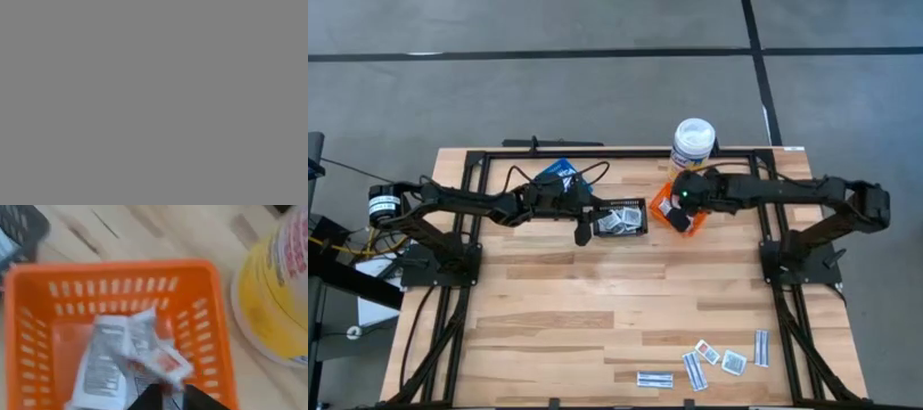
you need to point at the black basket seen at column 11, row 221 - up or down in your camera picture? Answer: Up
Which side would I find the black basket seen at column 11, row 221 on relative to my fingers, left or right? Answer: Left
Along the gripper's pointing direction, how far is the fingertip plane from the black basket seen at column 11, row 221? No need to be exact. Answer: Approx. 10 cm
